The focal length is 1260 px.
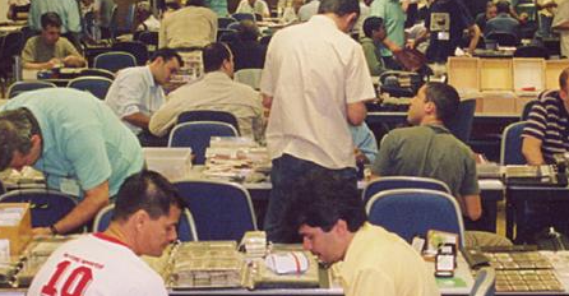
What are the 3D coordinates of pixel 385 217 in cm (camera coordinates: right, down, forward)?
(41, 28, 506)

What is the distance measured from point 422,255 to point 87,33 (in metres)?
14.5

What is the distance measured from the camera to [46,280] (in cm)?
363

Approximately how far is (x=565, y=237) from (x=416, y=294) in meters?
2.72

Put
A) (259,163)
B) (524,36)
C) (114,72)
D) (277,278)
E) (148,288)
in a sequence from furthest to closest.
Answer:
1. (524,36)
2. (114,72)
3. (259,163)
4. (277,278)
5. (148,288)

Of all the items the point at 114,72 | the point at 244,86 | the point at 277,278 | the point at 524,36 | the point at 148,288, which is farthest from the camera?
the point at 524,36

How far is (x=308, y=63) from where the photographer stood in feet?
19.8

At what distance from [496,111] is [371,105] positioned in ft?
3.41

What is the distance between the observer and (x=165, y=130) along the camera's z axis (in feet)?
26.0

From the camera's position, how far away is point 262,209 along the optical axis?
649cm

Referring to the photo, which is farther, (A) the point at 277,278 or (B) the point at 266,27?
(B) the point at 266,27

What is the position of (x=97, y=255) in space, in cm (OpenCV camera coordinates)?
(-53, 31, 361)

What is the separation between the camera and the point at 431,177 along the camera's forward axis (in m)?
5.71

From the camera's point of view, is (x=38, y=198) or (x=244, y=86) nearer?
(x=38, y=198)

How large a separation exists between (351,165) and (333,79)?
1.46 ft

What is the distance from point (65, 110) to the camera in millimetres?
5359

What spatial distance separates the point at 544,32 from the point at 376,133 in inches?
375

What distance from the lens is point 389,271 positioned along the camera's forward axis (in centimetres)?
354

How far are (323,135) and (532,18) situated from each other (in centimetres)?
1326

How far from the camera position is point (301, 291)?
427cm

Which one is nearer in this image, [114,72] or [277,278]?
[277,278]

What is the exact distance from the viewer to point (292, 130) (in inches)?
238

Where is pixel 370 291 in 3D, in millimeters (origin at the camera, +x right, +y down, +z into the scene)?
(242, 404, 3524)
